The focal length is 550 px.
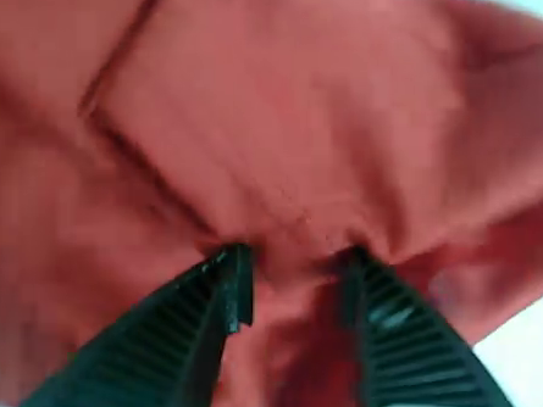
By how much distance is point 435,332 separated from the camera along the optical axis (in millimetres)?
100

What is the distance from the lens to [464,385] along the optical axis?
8.7 cm

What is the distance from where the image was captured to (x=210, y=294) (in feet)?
0.383

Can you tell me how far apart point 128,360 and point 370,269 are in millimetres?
54

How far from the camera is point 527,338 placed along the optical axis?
0.178 meters

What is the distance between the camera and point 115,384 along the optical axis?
0.290 feet

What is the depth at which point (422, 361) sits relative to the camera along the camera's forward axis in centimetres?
9.2

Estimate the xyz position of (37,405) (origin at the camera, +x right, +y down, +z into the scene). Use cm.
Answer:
(-3.4, 2.9, 8.2)

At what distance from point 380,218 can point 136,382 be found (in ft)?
0.247

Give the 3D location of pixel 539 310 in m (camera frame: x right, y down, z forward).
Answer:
(0.086, 0.034, 0.176)

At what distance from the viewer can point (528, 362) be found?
17.9 cm

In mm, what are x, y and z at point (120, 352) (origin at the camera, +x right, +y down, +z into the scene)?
(-26, 25, 95)

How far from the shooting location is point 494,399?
8.3cm

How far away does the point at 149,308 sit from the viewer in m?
0.107
